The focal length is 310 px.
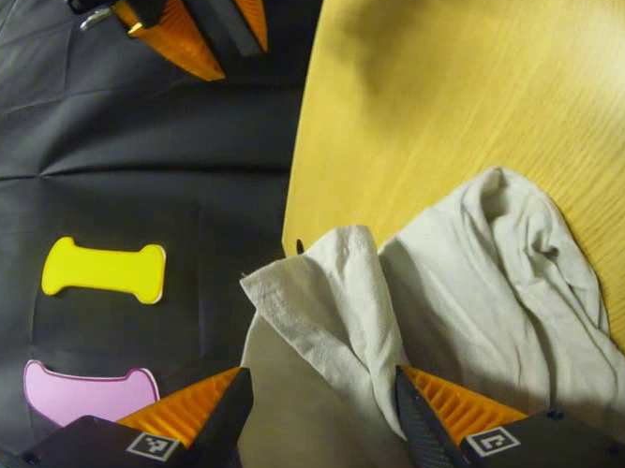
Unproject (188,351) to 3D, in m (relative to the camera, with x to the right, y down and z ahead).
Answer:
(-0.198, 0.211, 0.415)

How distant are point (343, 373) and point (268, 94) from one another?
0.671 m

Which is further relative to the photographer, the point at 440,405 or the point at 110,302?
the point at 110,302

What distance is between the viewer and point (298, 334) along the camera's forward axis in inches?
5.82

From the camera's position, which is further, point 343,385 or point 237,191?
point 237,191

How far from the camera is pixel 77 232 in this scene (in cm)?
47.5

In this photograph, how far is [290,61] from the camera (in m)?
0.624

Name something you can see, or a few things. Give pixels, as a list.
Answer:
- tabletop (543, 83)

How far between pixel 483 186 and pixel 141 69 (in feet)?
2.526

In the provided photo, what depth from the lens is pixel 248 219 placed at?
0.687 metres

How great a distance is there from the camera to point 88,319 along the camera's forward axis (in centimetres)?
38.5

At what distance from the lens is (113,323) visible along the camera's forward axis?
40.0cm

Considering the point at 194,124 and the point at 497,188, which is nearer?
the point at 497,188

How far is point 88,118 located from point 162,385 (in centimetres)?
64.7

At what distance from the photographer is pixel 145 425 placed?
6.8 centimetres

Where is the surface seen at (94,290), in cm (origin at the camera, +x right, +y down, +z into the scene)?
(-39.8, 11.5, 43.1)

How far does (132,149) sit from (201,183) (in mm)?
193

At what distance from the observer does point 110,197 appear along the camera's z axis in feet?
1.751
